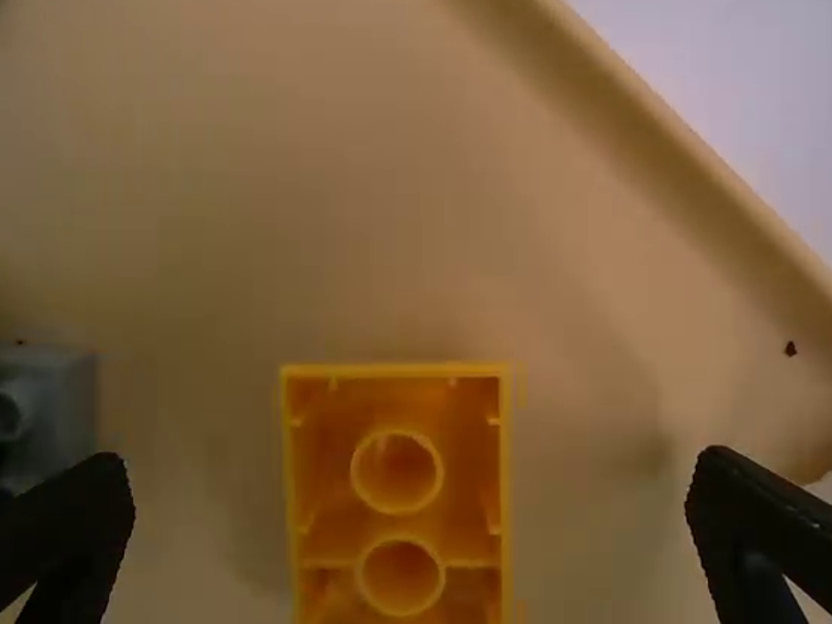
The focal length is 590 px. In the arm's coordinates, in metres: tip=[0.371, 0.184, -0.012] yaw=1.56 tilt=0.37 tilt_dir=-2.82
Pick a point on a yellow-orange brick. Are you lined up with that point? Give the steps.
Yellow-orange brick: pixel (397, 491)
Spot straight below the gripper: (412, 482)
Offset right in the picture ~ -0.001 m
Offset up in the picture ~ 0.000 m
Picture right, in the arm's axes = (cos(yaw), sin(yaw)) = (cos(1.56), sin(1.56)) = (0.011, 1.000)
Picture up, in the arm's axes = (-sin(yaw), cos(yaw)) = (-1.000, 0.011)
Move = offset right * picture right + offset up * picture up = -0.001 * (0.011, 1.000) + 0.000 * (-1.000, 0.011) = (0.000, -0.001) m
Target = tip + move = (0.371, 0.184) + (0.000, -0.001) = (0.371, 0.183) m
Distance to move = sqrt(0.000**2 + (-0.001)**2) = 0.001 m
Lined up (within 0.02 m)? 0.001 < 0.02, so yes
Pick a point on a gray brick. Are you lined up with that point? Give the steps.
Gray brick: pixel (36, 422)
Spot straight below the gripper: (412, 482)
Offset right in the picture ~ -0.066 m
Offset up in the picture ~ 0.006 m
Picture right, in the arm's axes = (cos(yaw), sin(yaw)) = (cos(1.56), sin(1.56)) = (0.011, 1.000)
Picture up, in the arm's axes = (-sin(yaw), cos(yaw)) = (-1.000, 0.011)
Move = offset right * picture right + offset up * picture up = -0.066 * (0.011, 1.000) + 0.006 * (-1.000, 0.011) = (-0.007, -0.066) m
Target = tip + move = (0.371, 0.184) + (-0.007, -0.066) = (0.364, 0.118) m
Distance to move = sqrt((-0.007)**2 + (-0.066)**2) = 0.066 m
Lined up (within 0.02 m)? 0.066 >= 0.02, so no
